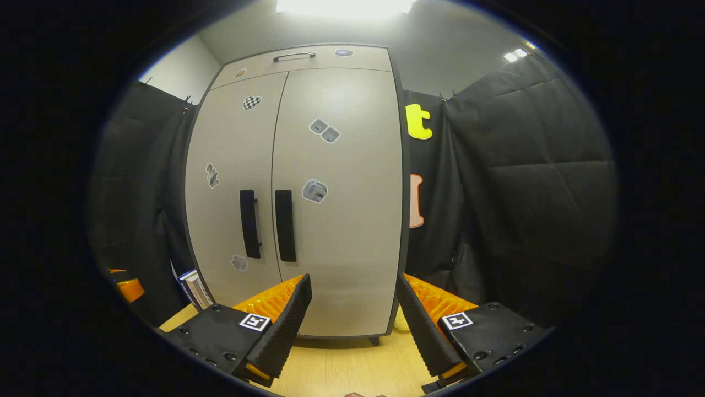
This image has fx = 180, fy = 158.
Q: Compute the depth of the pale grey double-door shoe cabinet at column 335, row 231 in camera coordinates. [m]
A: 0.324 metres.
Q: Any idea how far the pale grey double-door shoe cabinet at column 335, row 231 is from the surface at column 344, row 186 in m?
A: 0.096 metres.
Q: how far behind the surface at column 344, row 186, depth-wise, is the surface at column 455, row 101 in m?
A: 0.305 metres.
